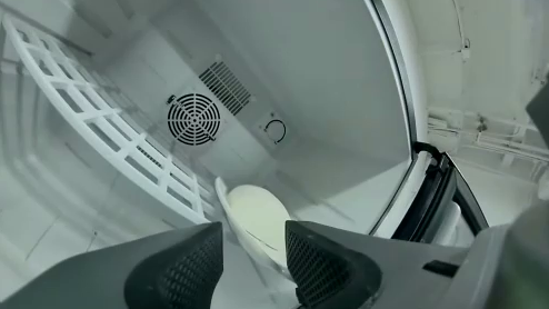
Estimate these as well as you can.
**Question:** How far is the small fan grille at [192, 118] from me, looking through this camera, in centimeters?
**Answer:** 24 cm or so.

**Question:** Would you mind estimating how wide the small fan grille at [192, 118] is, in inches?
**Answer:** Maybe 3 in.

